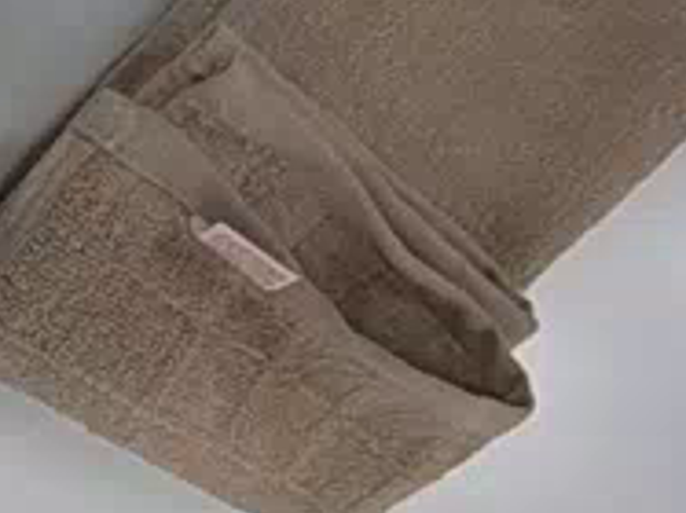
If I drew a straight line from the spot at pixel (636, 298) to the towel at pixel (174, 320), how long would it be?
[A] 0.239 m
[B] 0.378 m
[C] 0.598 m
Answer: A
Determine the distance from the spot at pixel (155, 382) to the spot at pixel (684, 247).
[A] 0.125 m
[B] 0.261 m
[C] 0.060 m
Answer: B
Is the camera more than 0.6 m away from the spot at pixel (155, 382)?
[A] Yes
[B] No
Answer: B
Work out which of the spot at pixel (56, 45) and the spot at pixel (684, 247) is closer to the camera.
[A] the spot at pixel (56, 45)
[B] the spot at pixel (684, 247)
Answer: A
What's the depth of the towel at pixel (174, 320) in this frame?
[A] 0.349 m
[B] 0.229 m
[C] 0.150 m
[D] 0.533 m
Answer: B
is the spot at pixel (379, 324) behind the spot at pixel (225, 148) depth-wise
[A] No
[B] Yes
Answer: B
